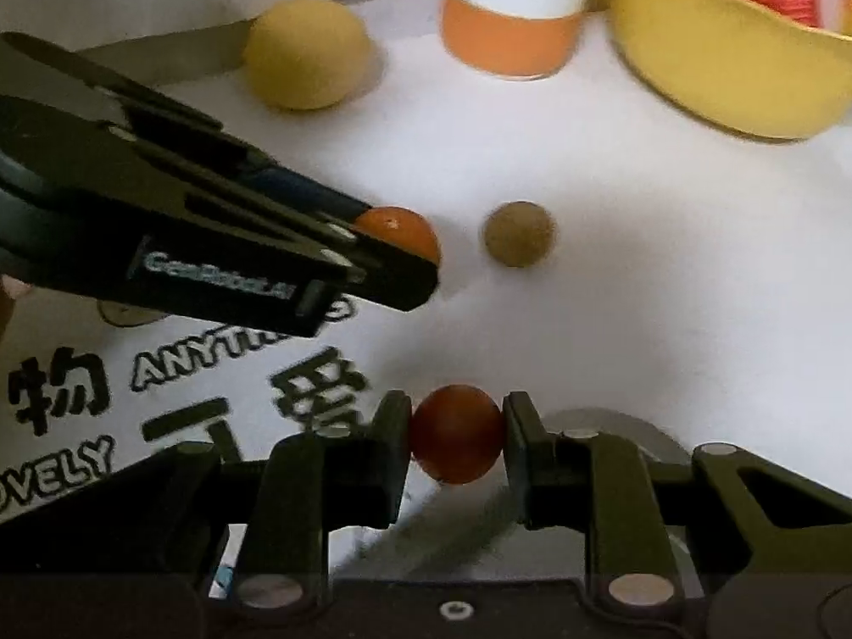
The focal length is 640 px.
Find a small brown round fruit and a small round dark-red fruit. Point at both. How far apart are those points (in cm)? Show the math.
Small brown round fruit: pixel (516, 232), depth: about 25.0 cm
Small round dark-red fruit: pixel (456, 432), depth: about 13.5 cm
Gap in the image plane: about 5.3 cm
Depth gap = 25.0 - 13.5 = 11.5 cm
Straight-line distance = sqrt(gap in the image plane^2 + depth gap^2) = sqrt(5.3^2 + 11.5^2) = 12.7 cm
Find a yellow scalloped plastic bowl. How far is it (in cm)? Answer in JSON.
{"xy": [746, 70], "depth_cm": 29.8}
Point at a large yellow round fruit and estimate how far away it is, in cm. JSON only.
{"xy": [307, 63], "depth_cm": 28.3}
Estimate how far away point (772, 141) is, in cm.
36.0
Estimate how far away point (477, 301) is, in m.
0.251
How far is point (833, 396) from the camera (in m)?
0.242
